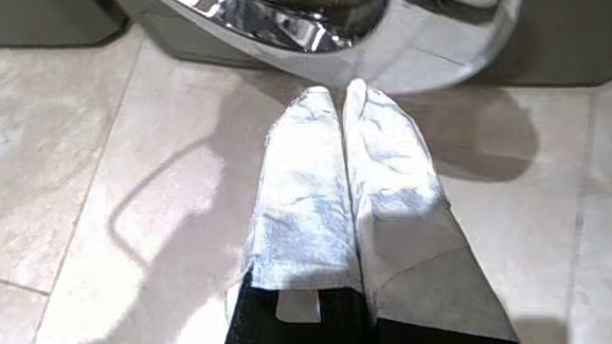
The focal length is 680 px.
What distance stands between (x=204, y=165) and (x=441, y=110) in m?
0.343

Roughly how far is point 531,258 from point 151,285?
1.633 feet

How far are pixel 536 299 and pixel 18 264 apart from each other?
2.391ft

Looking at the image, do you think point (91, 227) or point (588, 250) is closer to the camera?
point (588, 250)

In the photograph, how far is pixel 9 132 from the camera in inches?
43.69

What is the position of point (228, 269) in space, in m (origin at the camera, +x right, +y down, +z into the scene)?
(-0.105, 0.129, 0.923)

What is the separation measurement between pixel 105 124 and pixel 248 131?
0.796 feet

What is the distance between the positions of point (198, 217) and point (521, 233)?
430 mm

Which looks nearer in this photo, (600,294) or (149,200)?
(600,294)

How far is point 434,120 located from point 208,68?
356 mm

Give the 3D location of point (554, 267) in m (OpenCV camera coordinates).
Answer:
(0.295, 0.112, 0.825)

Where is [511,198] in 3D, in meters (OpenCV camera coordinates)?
(0.258, 0.031, 0.864)

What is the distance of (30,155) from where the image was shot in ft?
3.544

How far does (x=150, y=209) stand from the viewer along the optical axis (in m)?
0.984

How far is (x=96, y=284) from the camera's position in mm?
964

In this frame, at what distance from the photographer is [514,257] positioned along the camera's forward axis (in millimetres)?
840

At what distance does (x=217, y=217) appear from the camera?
3.128ft

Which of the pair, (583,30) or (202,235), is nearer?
(583,30)

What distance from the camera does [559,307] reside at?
0.808m

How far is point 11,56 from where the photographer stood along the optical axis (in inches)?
45.91

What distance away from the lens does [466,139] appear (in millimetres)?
904
